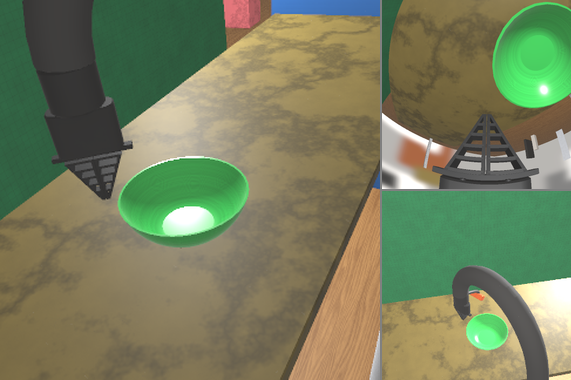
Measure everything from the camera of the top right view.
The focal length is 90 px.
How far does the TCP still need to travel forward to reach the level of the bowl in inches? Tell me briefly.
Looks like 4.2 inches.

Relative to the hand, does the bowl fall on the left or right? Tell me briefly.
Hmm, right.

